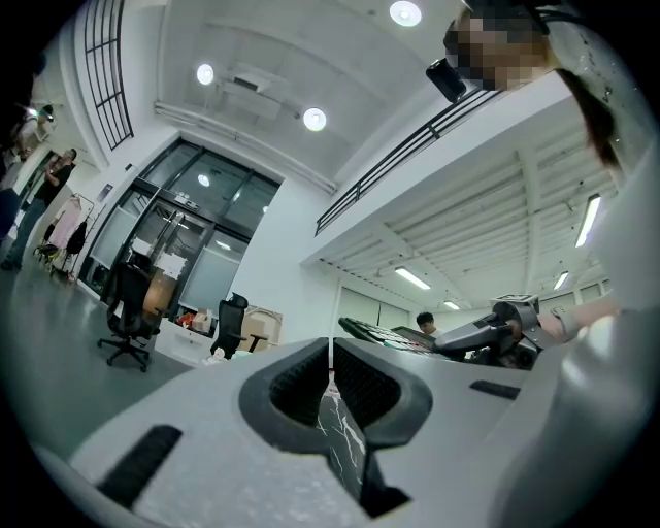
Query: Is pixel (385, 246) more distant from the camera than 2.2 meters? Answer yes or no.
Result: yes
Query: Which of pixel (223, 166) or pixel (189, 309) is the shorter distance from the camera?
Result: Pretty sure it's pixel (189, 309).
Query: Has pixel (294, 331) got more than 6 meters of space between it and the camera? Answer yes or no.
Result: no
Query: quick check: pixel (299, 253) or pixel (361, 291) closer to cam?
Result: Pixel (299, 253), it seems.
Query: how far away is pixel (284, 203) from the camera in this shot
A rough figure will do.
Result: Around 3.6 meters.
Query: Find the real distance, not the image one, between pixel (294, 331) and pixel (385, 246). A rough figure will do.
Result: 2.4 meters or so.
